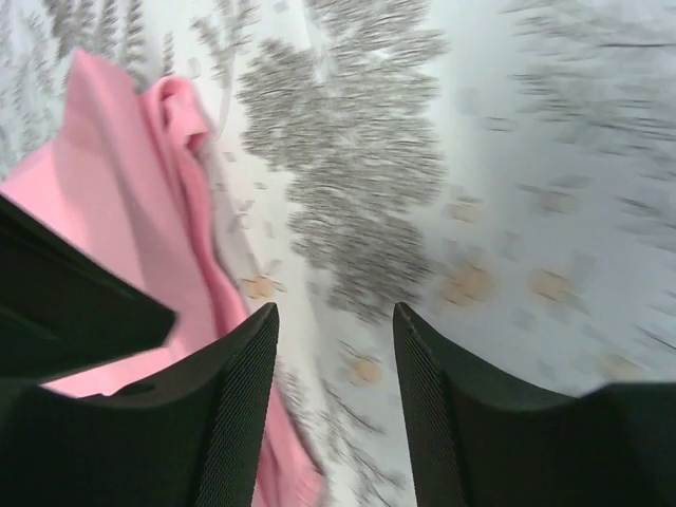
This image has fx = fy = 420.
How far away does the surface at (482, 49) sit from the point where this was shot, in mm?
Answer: 127 millimeters
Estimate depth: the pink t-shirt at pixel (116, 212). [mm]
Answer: 189 millimeters
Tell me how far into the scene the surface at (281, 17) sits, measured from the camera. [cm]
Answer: 16.0 centimeters
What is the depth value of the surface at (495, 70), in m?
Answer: 0.126 meters
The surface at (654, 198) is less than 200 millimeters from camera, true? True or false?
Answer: True
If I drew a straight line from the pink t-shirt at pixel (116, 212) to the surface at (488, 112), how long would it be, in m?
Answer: 0.162 meters
